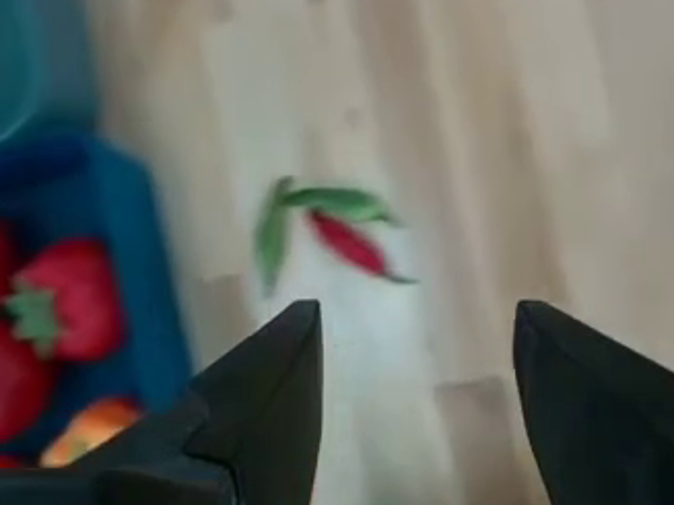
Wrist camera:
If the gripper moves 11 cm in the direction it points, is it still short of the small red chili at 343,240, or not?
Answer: Yes
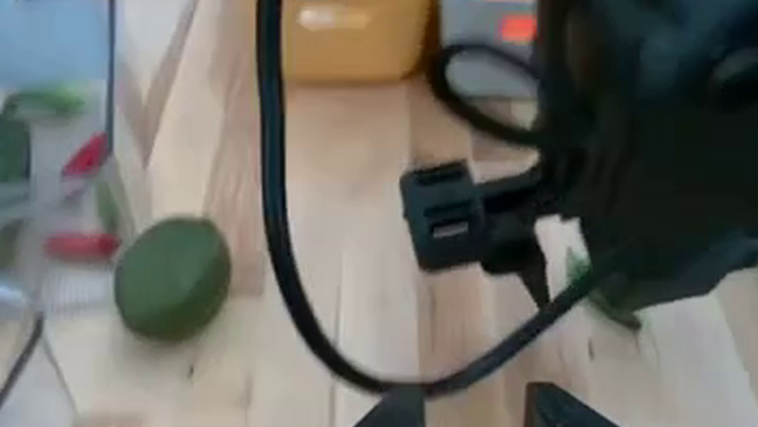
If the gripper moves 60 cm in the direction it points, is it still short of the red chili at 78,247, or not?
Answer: No
